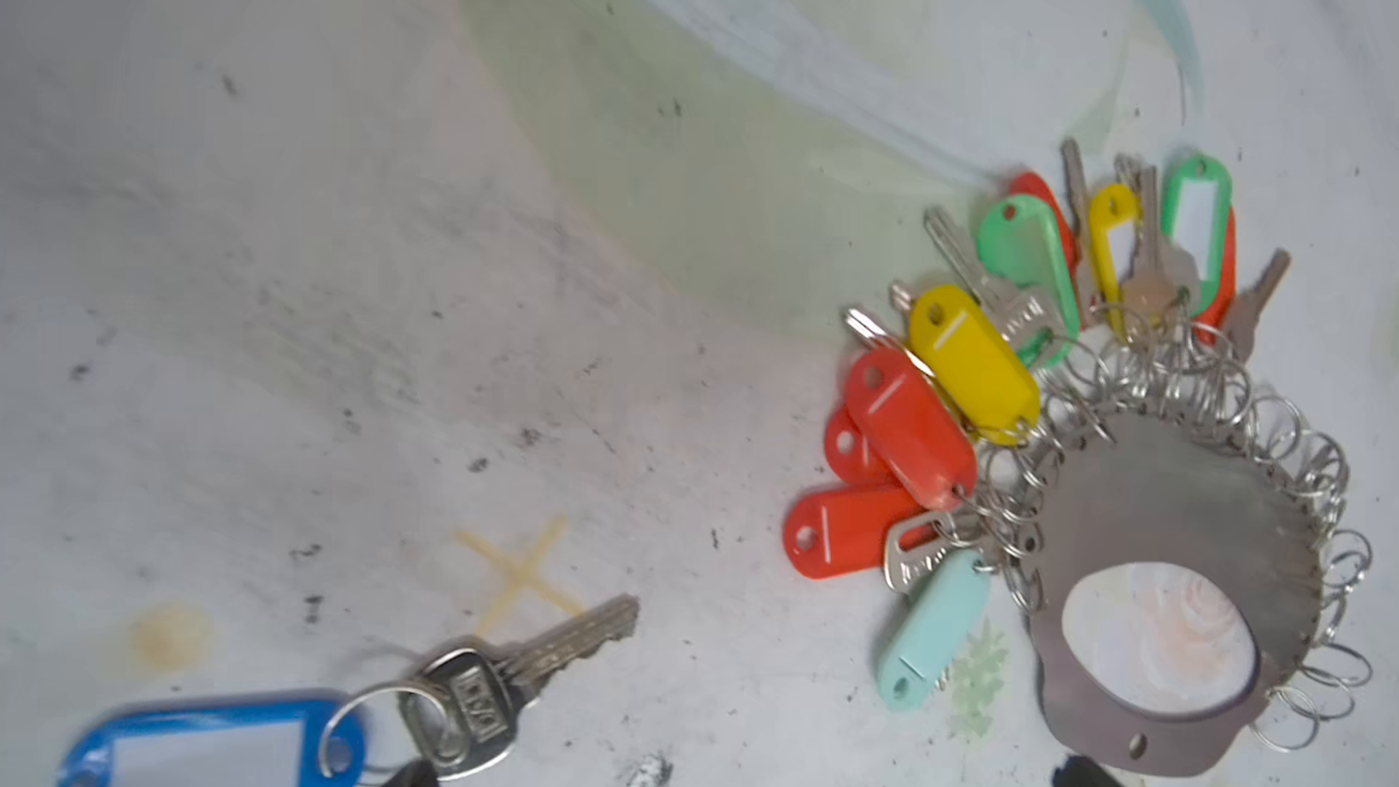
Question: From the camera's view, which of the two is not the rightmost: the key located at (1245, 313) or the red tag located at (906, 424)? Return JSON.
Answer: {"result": "the red tag"}

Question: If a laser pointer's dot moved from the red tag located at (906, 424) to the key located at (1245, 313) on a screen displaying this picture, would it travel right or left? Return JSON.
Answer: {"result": "right"}

